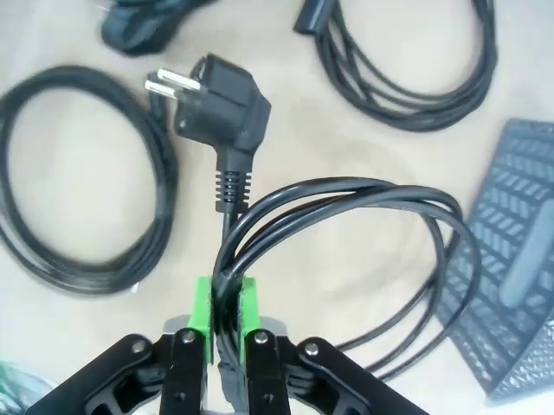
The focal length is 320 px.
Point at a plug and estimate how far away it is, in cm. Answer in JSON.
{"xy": [223, 110], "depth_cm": 11.1}
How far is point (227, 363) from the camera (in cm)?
14.2
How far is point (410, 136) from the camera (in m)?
0.212
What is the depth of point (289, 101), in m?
0.194
